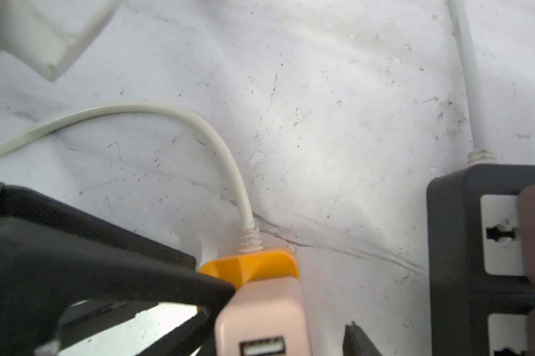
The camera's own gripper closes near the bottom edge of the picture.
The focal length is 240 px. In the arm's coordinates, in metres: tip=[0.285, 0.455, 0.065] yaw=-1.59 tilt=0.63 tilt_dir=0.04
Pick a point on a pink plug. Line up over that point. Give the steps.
Pink plug: pixel (267, 346)
Where the gripper would land: (281, 339)
Offset right in the image ≈ -0.002 m
Offset up in the image ≈ 0.009 m (as if seen from straight overhead; perspective puts the point's pixel below the landing spot)
Image right, in the arm's axes = (cos(yaw), sin(yaw)) = (cos(-1.59), sin(-1.59)) = (-0.019, -1.000)
Image up, in the arm's axes = (-sin(yaw), cos(yaw)) = (1.000, -0.019)
Move = offset right × image right + offset up × image up = -0.002 × (-0.019, -1.000) + 0.009 × (1.000, -0.019) = (0.009, 0.002) m
Goal = tip + move = (0.285, 0.455) + (0.009, 0.002) = (0.294, 0.457) m
Distance to move = √(0.009² + 0.002²) = 0.009 m
Lined up already (within 0.02 m)? 0.009 < 0.02, so yes
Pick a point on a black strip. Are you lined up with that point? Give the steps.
Black strip: pixel (457, 291)
Where the gripper would land: (281, 339)
Offset right in the image ≈ 0.084 m
Offset up in the image ≈ 0.014 m
Image right, in the arm's axes = (cos(yaw), sin(yaw)) = (cos(-1.59), sin(-1.59)) = (-0.019, -1.000)
Image up, in the arm's axes = (-sin(yaw), cos(yaw)) = (1.000, -0.019)
Move = offset right × image right + offset up × image up = 0.084 × (-0.019, -1.000) + 0.014 × (1.000, -0.019) = (0.012, -0.084) m
Goal = tip + move = (0.285, 0.455) + (0.012, -0.084) = (0.297, 0.371) m
Distance to move = √(0.012² + (-0.084)²) = 0.085 m
Lined up (within 0.02 m)? 0.085 ≥ 0.02, so no
